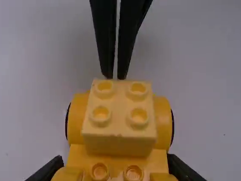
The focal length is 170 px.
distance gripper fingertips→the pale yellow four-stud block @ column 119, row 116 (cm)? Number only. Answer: 3.6
